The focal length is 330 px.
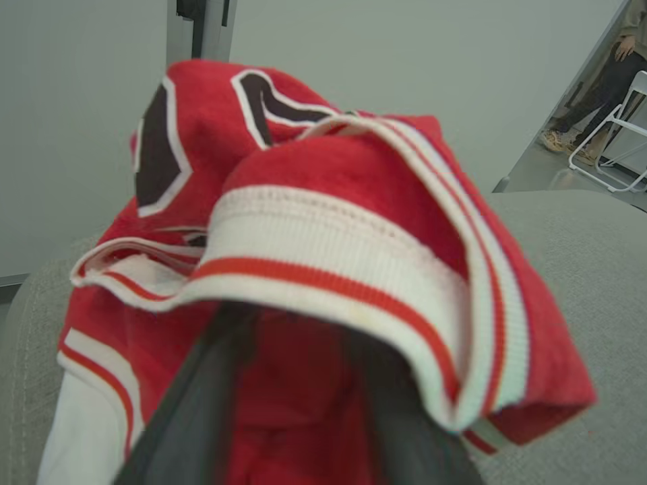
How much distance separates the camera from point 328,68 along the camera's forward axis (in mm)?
538

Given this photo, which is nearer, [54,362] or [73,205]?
[54,362]

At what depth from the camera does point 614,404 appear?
21.6 cm

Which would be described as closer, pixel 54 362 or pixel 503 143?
pixel 54 362

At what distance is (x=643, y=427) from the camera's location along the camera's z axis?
20.7cm

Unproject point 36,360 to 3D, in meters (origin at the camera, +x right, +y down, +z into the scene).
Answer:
(-0.164, 0.068, 0.169)

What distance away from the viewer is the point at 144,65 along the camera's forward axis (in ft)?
1.304

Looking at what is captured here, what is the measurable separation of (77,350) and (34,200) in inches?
17.05

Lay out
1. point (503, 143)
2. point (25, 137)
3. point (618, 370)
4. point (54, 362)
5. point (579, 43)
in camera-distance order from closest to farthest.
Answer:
point (54, 362) < point (618, 370) < point (25, 137) < point (579, 43) < point (503, 143)

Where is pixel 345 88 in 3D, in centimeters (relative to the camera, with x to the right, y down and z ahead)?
(3.7, -26.7, 58.1)

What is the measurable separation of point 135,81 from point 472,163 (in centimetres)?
84.3

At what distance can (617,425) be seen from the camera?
0.669 ft

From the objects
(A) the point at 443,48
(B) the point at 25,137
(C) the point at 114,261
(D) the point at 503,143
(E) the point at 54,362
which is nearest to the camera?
(C) the point at 114,261

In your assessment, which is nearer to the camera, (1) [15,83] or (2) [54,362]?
(2) [54,362]

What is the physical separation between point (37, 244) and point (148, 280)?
51.2cm

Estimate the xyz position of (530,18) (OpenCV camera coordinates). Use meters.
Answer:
(0.424, -0.462, 0.707)

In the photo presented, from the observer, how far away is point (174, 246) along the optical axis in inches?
4.55

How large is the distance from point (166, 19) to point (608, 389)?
0.550 meters

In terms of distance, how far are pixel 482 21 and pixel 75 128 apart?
2.376 feet

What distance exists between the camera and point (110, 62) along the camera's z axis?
0.375 meters

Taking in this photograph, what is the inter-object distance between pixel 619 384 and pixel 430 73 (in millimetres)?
605

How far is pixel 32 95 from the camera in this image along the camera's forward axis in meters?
0.348

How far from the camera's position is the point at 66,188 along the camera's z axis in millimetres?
430
